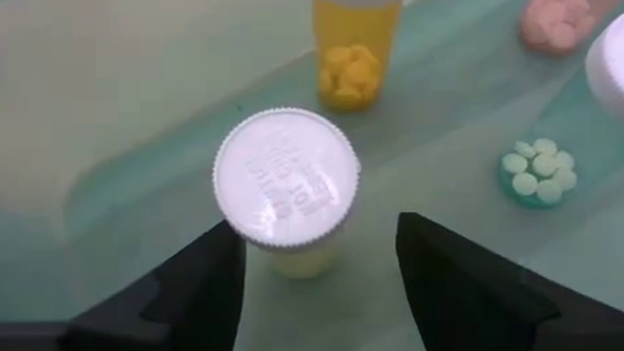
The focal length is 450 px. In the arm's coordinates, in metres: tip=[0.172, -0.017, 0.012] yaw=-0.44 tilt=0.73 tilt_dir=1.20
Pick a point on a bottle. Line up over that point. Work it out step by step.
Bottle: pixel (284, 185)
Spot straight below the gripper: (318, 234)
Gap right in the picture ≈ -0.007 m
Gap up in the picture ≈ 0.005 m
Picture right, in the arm's axes = (cos(yaw), sin(yaw)) = (cos(-0.44), sin(-0.44)) = (0.905, -0.426)
Picture up, in the arm's axes = (-sin(yaw), cos(yaw)) = (0.426, 0.905)
Move = gap right * picture right + gap up * picture up = -0.007 * (0.905, -0.426) + 0.005 * (0.426, 0.905) = (-0.004, 0.008) m
New position = tip + move = (0.172, -0.017) + (-0.004, 0.008) = (0.168, -0.009) m
Length of the move = sqrt((-0.004)^2 + 0.008^2) = 0.009 m
Lined up already (within 0.02 m)? 0.009 < 0.02, so yes
